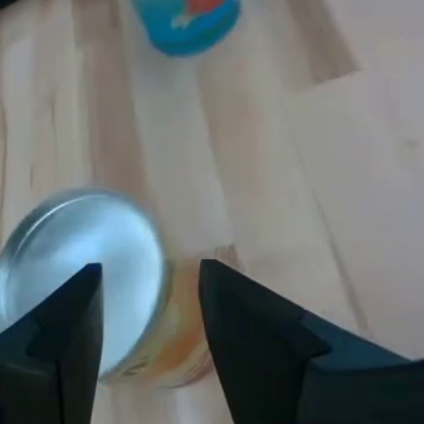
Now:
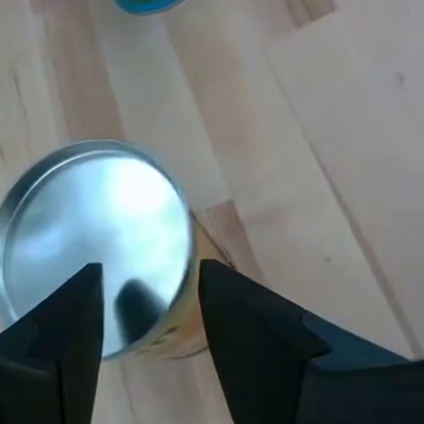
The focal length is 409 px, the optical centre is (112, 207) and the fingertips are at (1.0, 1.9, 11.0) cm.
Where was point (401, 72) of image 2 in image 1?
[413, 138]
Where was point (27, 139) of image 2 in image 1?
[54, 166]
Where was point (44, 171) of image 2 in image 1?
[51, 208]
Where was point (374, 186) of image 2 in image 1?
[372, 249]
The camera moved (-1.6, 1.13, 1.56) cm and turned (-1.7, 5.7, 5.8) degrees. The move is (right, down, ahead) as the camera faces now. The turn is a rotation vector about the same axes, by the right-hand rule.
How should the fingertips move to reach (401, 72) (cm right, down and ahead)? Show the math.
In image 1: (413, 138)
Lens distortion: small
With the camera's turn undone = (413, 138) rotated by (1.7, -5.7, -5.8) degrees = (348, 104)
Parallax in x = 348 - 401 = -53 px
Pixels from centre = 348 - 112 = 236 px
Depth = (focal length × move right - pixels from centre × move ahead) / parallax = (409 × (-1.6) - 236 × 1.56) / (-53) = (-654.4 - 368.16) / (-53) = -1022.56 / (-53) = 19.3 cm
Right of the camera ≈ 13.9 cm
Down from the camera ≈ -6.4 cm
Offset = (right, down, depth) - fingertips = (13.9, -6.4, 19.3) - (1.0, 1.9, 11.0) = (12.9, -8.3, 8.3) cm
Would the fingertips close on that exact spot? no
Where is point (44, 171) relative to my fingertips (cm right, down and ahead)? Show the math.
In image 1: (51, 208)
Lens distortion: small
With the camera's turn undone = (51, 208) rotated by (1.7, -5.7, -5.8) degrees = (8, 204)
Parallax in x = 8 - 44 = -36 px
Pixels from centre = 8 - 112 = -104 px
Depth = (focal length × move right - pixels from centre × move ahead) / parallax = (409 × (-1.6) - (-104) × 1.56) / (-36) = (-654.4 - (-162.24)) / (-36) = -492.16 / (-36) = 13.7 cm
Right of the camera = (x - centre x) × depth / focal length = (44 - 112) × 13.7 / 409 = -2.3 cm
Down from the camera = (y - centre y) × depth / focal length = (171 - 207) × 13.7 / 409 = -1.2 cm
Offset = (right, down, depth) - fingertips = (-2.3, -1.2, 13.7) - (1.0, 1.9, 11.0) = (-3.3, -3.1, 2.7) cm
Would the fingertips close on that exact spot? no
